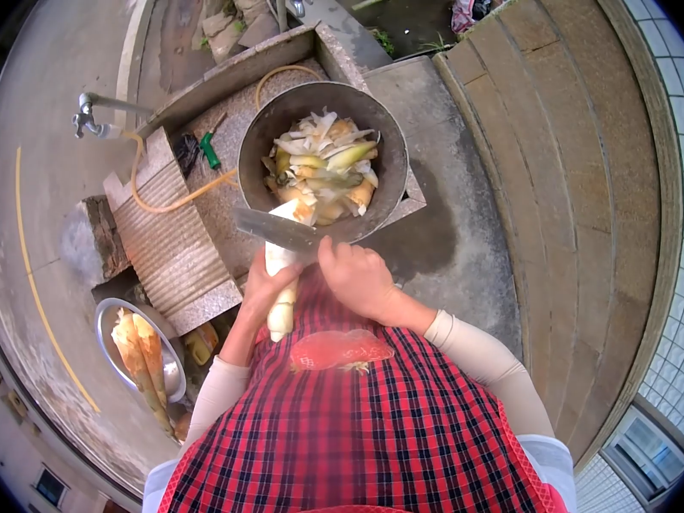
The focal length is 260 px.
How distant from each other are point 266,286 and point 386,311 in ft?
0.550

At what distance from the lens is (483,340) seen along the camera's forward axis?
0.304m

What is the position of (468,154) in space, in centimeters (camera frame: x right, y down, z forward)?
(67.2, -54.3, 121.2)

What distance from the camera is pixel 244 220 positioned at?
32.6 cm

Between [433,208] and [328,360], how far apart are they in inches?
45.17

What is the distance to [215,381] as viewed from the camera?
0.320m

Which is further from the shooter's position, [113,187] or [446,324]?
[113,187]

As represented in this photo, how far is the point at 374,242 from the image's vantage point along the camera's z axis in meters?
1.333

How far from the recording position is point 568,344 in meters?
0.978

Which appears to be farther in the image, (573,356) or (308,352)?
(573,356)

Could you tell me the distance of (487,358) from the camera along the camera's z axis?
289 millimetres

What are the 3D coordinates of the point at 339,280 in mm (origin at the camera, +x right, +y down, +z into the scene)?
(-3, 30, 333)

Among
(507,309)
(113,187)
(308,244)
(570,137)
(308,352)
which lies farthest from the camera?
(507,309)

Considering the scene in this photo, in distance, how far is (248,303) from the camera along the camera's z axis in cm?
35.7

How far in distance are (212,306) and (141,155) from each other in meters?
0.480

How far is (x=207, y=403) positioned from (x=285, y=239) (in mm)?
270

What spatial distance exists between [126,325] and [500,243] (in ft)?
5.813

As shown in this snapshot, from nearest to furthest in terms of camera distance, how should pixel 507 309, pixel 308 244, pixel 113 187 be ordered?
1. pixel 308 244
2. pixel 113 187
3. pixel 507 309

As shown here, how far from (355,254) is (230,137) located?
0.622 m

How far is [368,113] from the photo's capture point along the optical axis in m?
0.479

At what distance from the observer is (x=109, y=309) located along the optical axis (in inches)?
21.54

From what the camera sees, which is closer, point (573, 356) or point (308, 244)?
point (308, 244)

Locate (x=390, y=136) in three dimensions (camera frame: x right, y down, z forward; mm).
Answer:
(96, -238, 480)
